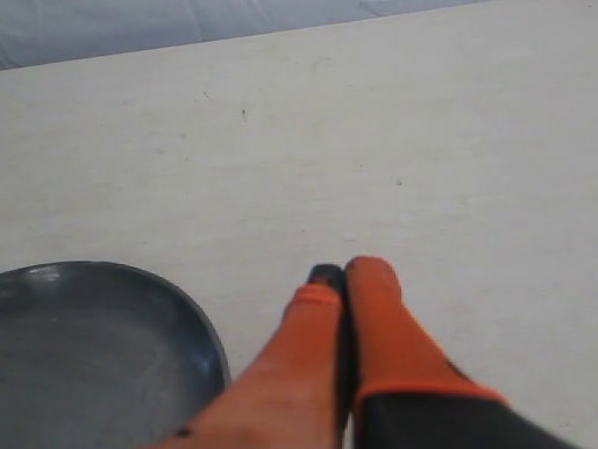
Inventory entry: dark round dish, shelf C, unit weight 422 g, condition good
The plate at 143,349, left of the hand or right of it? Compared with the jaws, the plate at 143,349 is off to the left.
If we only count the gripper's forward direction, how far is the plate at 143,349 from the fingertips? Measured along the approach axis, the fingertips are short of the plate at 143,349 by 0.172 meters.
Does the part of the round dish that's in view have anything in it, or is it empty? It looks empty
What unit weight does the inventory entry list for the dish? 422 g
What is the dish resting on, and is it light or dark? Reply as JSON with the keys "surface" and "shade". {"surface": "table", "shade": "light"}
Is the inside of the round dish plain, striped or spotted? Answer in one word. Plain
